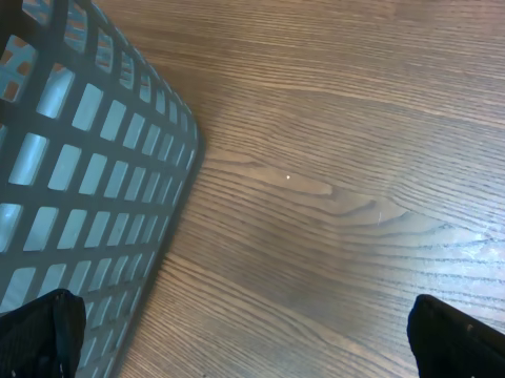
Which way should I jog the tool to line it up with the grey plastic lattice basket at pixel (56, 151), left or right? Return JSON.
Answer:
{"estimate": "left"}
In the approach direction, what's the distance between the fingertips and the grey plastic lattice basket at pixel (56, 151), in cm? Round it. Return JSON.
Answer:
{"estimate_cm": 10}
